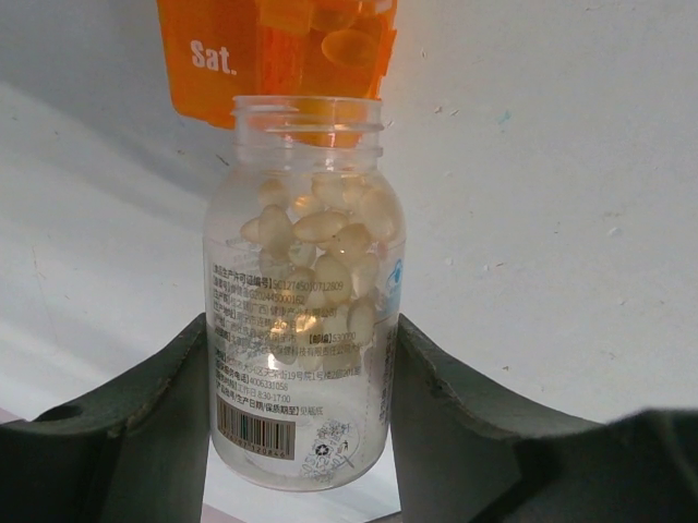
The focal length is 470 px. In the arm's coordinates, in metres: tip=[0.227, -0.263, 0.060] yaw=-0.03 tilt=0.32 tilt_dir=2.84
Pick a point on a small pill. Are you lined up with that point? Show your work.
Small pill: at (317, 228)
Going straight down, the gripper lands at: (307, 322)
Gap right in the picture ≈ 0.008 m
Gap up in the picture ≈ 0.055 m
Picture right, in the arm's axes = (cos(yaw), sin(yaw)) = (cos(-0.03), sin(-0.03)) = (1.000, -0.030)
Picture up, in the arm's axes = (-sin(yaw), cos(yaw)) = (0.030, 1.000)
Move = gap right × picture right + gap up × picture up = 0.008 × (1.000, -0.030) + 0.055 × (0.030, 1.000) = (0.010, 0.055) m
New position = tip + move = (0.227, -0.263) + (0.010, 0.055) = (0.237, -0.208) m
Length of the move = √(0.010² + 0.055²) = 0.056 m
Lined up (within 0.02 m)? 0.056 ≥ 0.02, so no
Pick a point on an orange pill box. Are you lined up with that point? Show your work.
Orange pill box: at (247, 46)
Going straight down, the gripper lands at: (307, 322)
Gap right in the picture ≈ -0.021 m
Gap up in the picture ≈ 0.075 m
Picture right, in the arm's axes = (cos(yaw), sin(yaw)) = (cos(-0.03), sin(-0.03)) = (1.000, -0.030)
Picture up, in the arm's axes = (-sin(yaw), cos(yaw)) = (0.030, 1.000)
Move = gap right × picture right + gap up × picture up = -0.021 × (1.000, -0.030) + 0.075 × (0.030, 1.000) = (-0.019, 0.076) m
New position = tip + move = (0.227, -0.263) + (-0.019, 0.076) = (0.208, -0.187) m
Length of the move = √((-0.019)² + 0.076²) = 0.078 m
Lined up (within 0.02 m)? 0.078 ≥ 0.02, so no
